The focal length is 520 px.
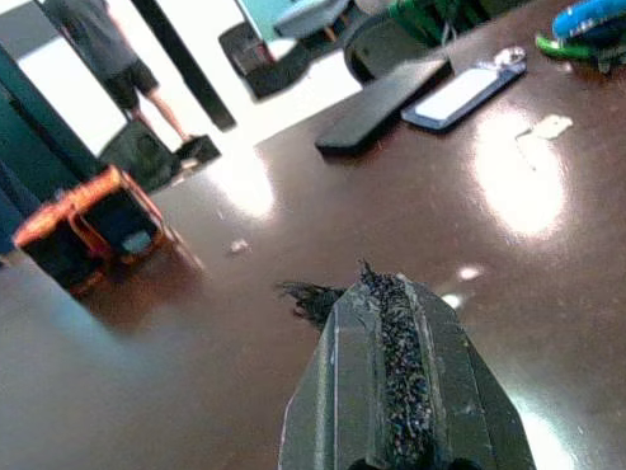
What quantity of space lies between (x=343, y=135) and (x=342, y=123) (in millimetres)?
34

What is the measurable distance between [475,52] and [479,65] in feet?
0.162

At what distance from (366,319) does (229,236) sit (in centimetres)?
44.6

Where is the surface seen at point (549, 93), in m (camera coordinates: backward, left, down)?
(-0.397, -0.187, -0.112)

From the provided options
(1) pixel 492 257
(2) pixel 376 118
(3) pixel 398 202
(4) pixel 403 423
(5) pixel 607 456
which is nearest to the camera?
(4) pixel 403 423

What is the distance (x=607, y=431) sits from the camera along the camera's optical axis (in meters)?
0.180

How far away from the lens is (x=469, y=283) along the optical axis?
28.1cm

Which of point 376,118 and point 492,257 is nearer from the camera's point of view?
point 492,257

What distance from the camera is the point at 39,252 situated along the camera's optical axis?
0.563m

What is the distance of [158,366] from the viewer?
1.285ft

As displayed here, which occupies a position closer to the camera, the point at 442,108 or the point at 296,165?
the point at 442,108

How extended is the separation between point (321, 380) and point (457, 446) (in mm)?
21

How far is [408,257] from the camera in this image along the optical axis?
1.087ft

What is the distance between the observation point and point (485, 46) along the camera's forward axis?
54.7 centimetres

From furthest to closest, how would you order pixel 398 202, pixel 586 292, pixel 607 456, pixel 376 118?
1. pixel 376 118
2. pixel 398 202
3. pixel 586 292
4. pixel 607 456

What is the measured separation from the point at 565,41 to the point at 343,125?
23.2 centimetres

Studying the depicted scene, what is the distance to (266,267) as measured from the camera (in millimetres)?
426

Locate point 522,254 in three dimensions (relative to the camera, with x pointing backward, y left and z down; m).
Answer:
(-0.276, -0.115, 0.011)

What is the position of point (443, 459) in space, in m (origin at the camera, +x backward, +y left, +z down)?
(-0.065, -0.017, 0.029)

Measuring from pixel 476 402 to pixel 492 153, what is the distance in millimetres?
334

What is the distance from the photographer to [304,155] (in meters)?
0.588

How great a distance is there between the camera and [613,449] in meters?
0.174

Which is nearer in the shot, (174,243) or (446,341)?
(446,341)
